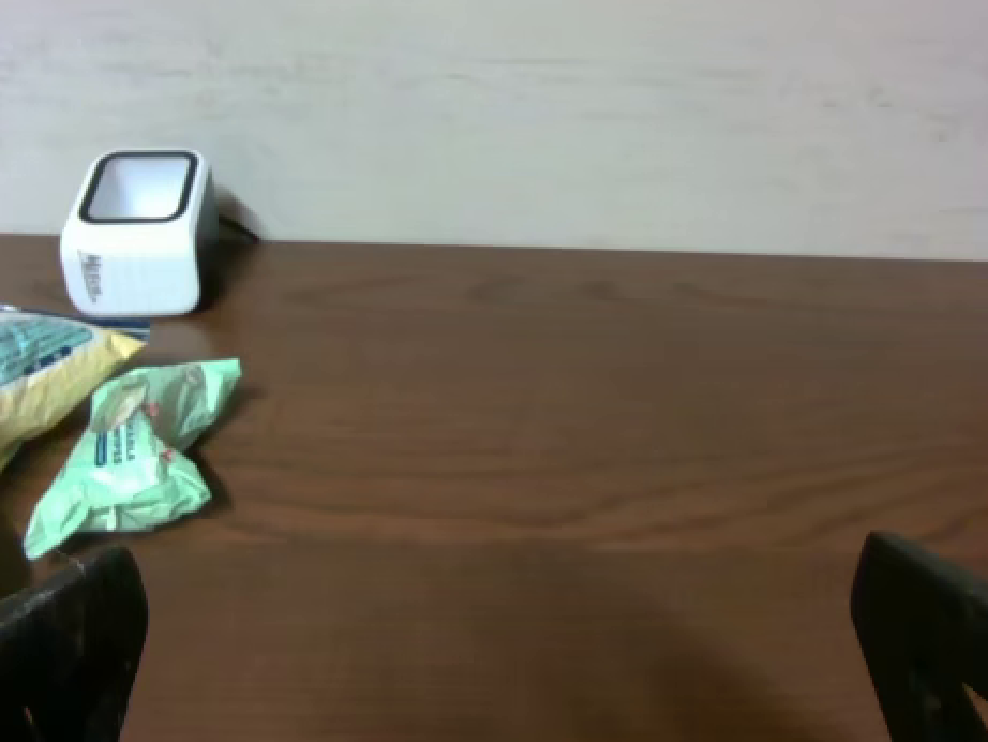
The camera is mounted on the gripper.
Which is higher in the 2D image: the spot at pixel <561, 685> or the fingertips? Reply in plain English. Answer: The fingertips are higher in the 2D image.
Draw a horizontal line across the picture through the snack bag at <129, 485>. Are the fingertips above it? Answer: No.
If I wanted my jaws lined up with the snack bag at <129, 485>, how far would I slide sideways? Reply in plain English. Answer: The arm's lateral step to align the jaws with the snack bag at <129, 485> is 15.7 centimeters left.
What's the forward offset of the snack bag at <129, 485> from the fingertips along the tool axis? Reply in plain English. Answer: The remaining forward travel before the fingers are even with the snack bag at <129, 485> is 17.8 centimeters.
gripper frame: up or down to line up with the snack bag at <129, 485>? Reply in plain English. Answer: To aim directly at the snack bag at <129, 485>, the end effector must shift, in its own frame, down.
